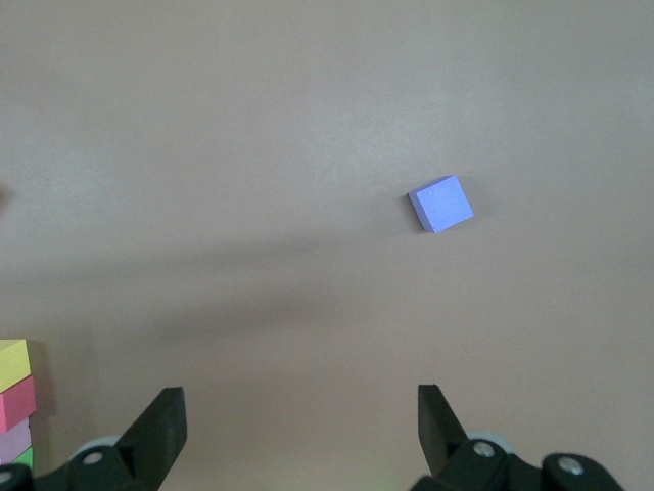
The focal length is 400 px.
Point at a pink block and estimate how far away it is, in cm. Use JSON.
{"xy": [16, 399], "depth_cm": 60.0}
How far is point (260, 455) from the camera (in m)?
0.66
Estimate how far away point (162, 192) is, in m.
0.59
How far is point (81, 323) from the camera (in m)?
0.62
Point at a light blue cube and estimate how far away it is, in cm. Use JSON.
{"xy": [441, 205], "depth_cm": 53.1}
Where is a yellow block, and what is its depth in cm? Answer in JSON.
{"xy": [14, 362], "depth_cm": 60.0}
